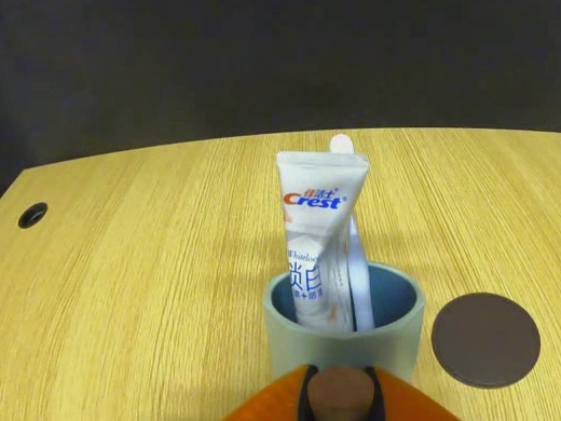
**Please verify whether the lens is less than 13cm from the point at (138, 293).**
no

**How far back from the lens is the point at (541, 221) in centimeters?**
30.5cm

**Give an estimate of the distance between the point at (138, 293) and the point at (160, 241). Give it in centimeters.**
7.3cm

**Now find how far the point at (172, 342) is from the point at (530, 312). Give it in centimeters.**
31.4cm

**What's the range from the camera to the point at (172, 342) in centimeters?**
26.7cm

